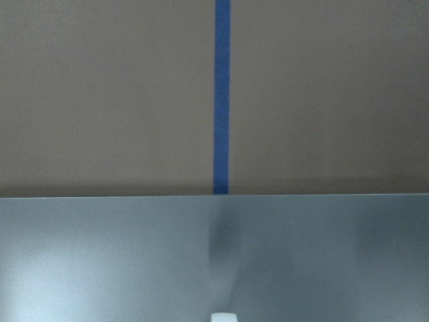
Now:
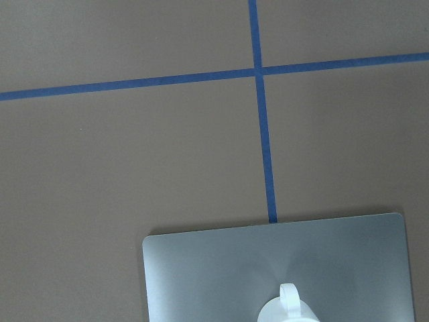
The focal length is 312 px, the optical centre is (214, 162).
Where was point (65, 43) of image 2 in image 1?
out of view
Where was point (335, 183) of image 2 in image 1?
[341, 130]
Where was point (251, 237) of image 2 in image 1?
[173, 217]
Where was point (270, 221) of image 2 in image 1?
[215, 190]
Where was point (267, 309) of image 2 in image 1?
out of view
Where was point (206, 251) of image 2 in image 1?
[86, 235]
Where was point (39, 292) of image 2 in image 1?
out of view
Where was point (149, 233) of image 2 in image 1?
out of view
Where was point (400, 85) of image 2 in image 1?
out of view
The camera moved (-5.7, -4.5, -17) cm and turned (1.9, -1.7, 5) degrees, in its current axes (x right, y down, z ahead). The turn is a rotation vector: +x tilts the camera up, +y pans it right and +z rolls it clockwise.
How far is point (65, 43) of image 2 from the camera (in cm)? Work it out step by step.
In image 1: out of view, so can't triangulate
Estimated depth ≈ 37.5 cm
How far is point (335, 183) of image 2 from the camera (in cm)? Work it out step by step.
In image 1: (341, 130)
Lens distortion: small
Corrected for the turn = (341, 130) rotated by (-1.9, 1.7, -5) degrees = (349, 129)
Parallax in y = 129 − 183 = -54 px
Pixels from centre = 129 − 162 = -33 px
Depth = (focal length × move down − pixels from centre × move ahead) / parallax = (312 × (-4.5) − (-33) × (-17)) / (-54) = (-1404 − 561) / (-54) = -1965 / (-54) = 36.4 cm
